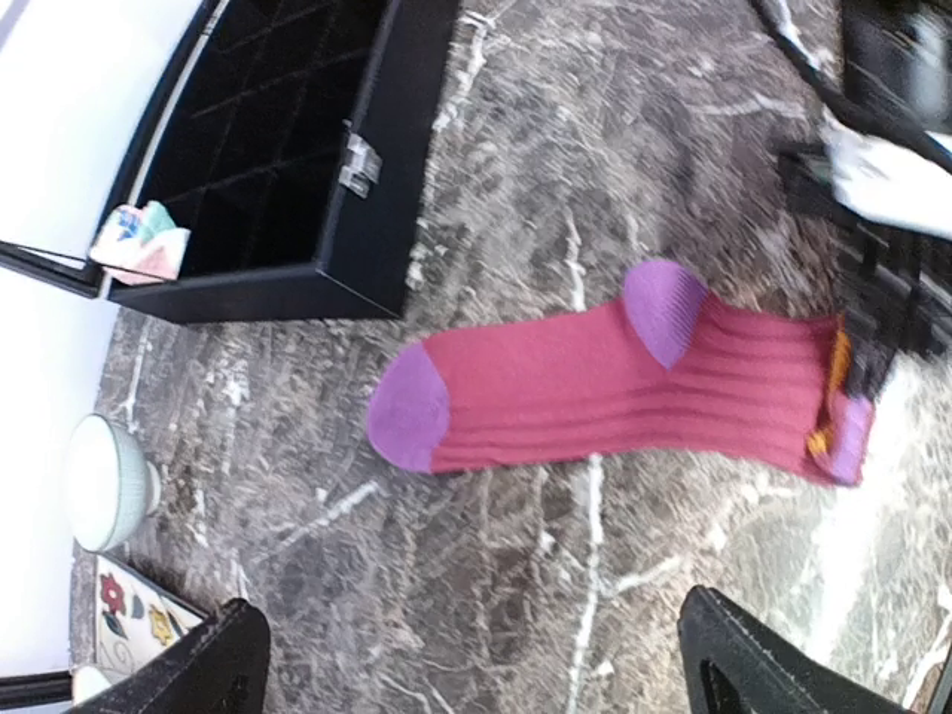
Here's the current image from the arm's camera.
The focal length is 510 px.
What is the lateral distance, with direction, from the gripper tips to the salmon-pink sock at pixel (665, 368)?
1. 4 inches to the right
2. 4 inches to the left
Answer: 1.
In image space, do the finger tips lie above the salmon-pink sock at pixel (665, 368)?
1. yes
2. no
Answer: 2.
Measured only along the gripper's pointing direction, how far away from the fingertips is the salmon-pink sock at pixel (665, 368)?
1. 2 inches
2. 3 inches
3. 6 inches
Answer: 3.
